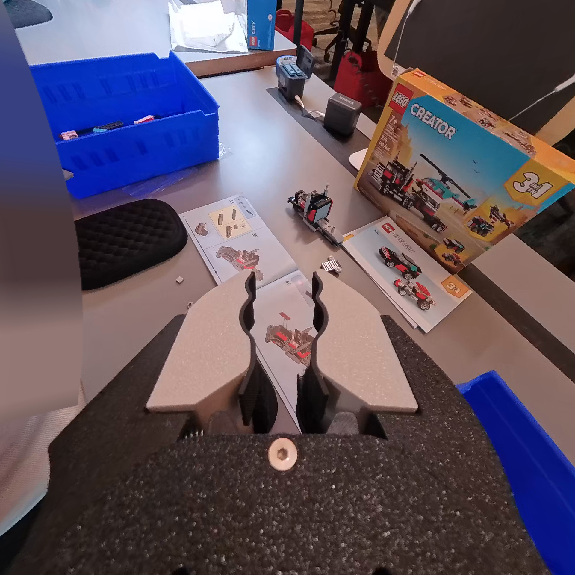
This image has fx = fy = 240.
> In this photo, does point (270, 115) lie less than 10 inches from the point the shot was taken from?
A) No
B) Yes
A
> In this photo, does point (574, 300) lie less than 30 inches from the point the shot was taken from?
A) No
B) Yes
B
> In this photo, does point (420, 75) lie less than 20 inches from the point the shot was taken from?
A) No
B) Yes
B
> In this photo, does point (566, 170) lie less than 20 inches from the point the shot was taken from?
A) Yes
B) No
A
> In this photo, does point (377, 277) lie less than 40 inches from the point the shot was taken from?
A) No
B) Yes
B
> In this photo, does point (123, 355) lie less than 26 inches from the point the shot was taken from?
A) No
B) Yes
B
